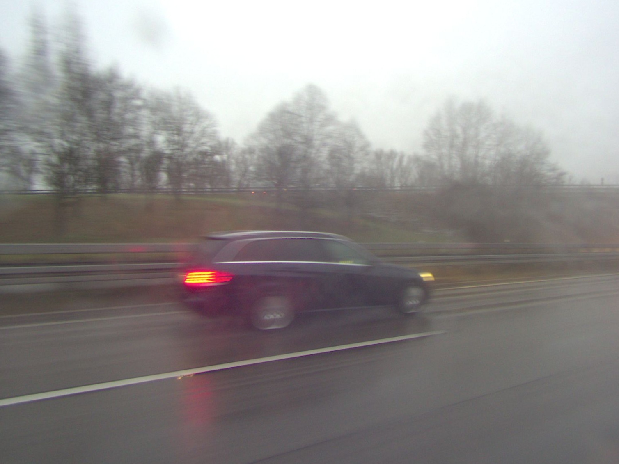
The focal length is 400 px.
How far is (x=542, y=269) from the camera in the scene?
15503 millimetres

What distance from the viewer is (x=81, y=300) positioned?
4.78 m

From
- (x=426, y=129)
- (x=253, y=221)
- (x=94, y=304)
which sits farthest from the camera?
(x=253, y=221)

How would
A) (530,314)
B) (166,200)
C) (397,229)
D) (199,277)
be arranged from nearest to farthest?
(199,277), (530,314), (166,200), (397,229)

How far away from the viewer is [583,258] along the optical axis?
62.6 ft

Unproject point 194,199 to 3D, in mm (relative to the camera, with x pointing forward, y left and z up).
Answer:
(48489, 13808, 3754)

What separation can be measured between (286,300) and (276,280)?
14.6 inches

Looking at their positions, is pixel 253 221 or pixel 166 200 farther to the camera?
pixel 166 200

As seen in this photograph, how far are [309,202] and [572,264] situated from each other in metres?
24.5

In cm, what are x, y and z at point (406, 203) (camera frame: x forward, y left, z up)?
(5518, -1323, 377)

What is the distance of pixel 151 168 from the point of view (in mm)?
39498

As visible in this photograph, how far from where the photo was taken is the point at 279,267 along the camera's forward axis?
19.9 ft

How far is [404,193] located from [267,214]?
866 inches

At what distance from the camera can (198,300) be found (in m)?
5.42

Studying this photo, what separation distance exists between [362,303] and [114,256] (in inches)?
156

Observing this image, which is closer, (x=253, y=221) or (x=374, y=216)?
(x=253, y=221)

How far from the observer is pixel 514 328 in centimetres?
642

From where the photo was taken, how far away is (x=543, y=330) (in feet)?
20.8

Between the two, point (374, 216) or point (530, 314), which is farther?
point (374, 216)

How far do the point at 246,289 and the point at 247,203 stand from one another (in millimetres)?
45191

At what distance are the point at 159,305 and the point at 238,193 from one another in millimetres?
58665

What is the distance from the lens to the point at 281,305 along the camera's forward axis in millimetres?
6169

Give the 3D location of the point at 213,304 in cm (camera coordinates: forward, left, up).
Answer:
(552, 131, -95)
